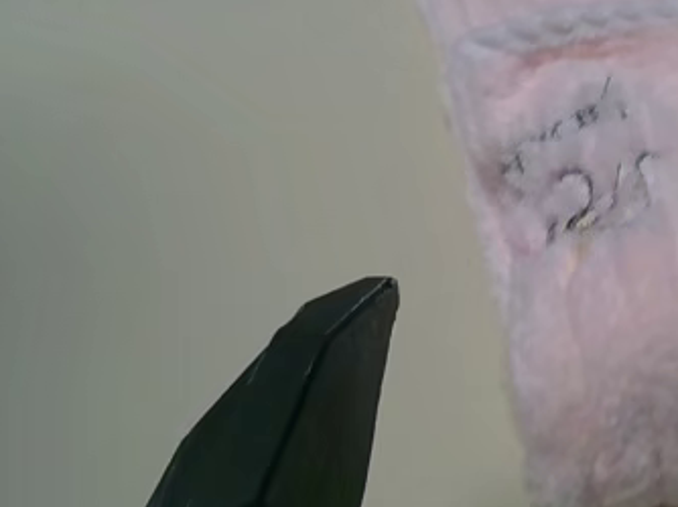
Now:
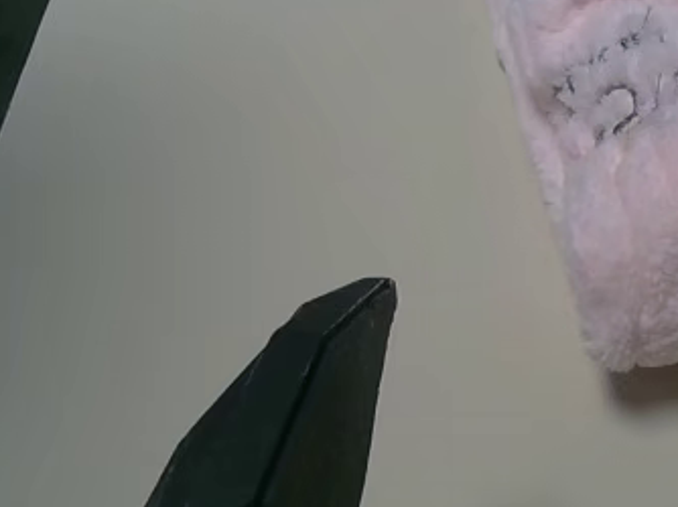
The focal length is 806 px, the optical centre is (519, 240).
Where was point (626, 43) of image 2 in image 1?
[582, 117]
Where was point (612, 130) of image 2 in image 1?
[565, 225]
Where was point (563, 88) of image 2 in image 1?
[511, 166]
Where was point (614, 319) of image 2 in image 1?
[563, 470]
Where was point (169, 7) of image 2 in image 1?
[91, 43]
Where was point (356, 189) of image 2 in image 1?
[286, 260]
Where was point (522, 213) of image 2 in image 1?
[472, 290]
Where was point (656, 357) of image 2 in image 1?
out of view
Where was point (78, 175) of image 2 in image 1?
out of view
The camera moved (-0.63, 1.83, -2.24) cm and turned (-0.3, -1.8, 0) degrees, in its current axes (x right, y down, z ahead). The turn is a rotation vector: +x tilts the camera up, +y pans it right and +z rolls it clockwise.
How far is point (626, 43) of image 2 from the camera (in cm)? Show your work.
Same point in image 1: (582, 117)
Lens distortion: small
Corrected for the turn = (582, 117) rotated by (0.3, 1.8, 0) degrees = (608, 112)
Parallax in y = 112 - 43 = 69 px
Pixels from centre = 112 - 240 = -128 px
Depth = (focal length * move down - pixels from centre * move ahead) / parallax = (806 * 1.83 - (-128) * (-2.24)) / 69 = (1474.98 - 286.72) / 69 = 1188.26 / 69 = 17.2 cm
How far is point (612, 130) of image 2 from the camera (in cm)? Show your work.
Same point in image 1: (565, 225)
Lens distortion: small
Corrected for the turn = (565, 225) rotated by (0.3, 1.8, 0) degrees = (590, 221)
Parallax in y = 221 - 130 = 91 px
Pixels from centre = 221 - 240 = -19 px
Depth = (focal length * move down - pixels from centre * move ahead) / parallax = (806 * 1.83 - (-19) * (-2.24)) / 91 = (1474.98 - 42.56) / 91 = 1432.42 / 91 = 15.7 cm
